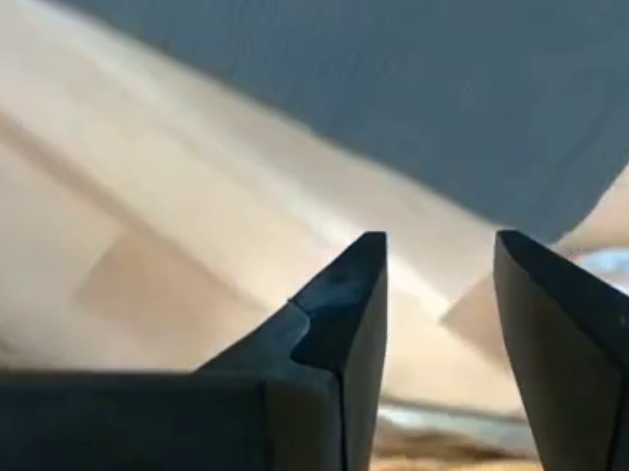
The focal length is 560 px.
[INFO] gripper lateral delta to the cloth located at (470,9): 0.013 metres to the right
[INFO] gripper advance to level with the cloth located at (470,9): 0.072 metres
[INFO] Aim at the cloth located at (470,9) image vertical direction: Up
